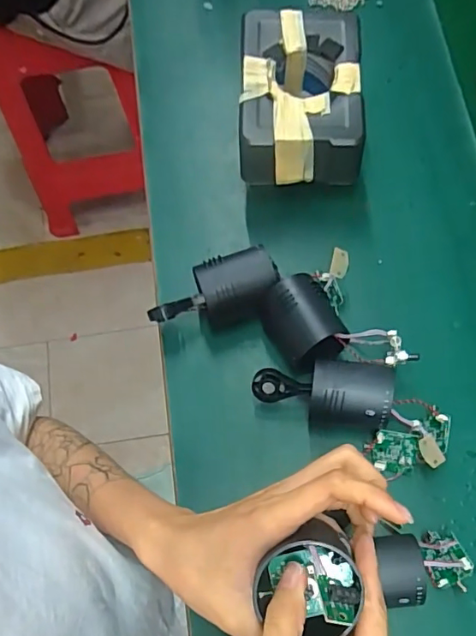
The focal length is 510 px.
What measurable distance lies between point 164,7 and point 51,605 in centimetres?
70.3

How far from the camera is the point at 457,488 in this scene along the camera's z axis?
0.400m

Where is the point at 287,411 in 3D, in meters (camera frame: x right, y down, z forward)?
(0.045, 0.092, 0.449)

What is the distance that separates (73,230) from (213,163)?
1.095 metres

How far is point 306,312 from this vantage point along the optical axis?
0.436 meters

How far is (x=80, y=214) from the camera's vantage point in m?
1.577

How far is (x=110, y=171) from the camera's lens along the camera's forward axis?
1.469 m

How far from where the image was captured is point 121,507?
1.033ft

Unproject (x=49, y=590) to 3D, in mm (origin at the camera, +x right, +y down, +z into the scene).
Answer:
(-102, 148, 249)

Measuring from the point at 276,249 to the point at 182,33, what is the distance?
319 mm

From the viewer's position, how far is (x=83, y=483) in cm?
35.0

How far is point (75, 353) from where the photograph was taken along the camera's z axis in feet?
4.509

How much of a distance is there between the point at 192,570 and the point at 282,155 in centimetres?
38.7

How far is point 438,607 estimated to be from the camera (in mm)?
348

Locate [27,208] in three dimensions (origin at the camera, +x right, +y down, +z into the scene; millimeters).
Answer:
(-575, -246, 1607)

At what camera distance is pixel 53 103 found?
1697 mm
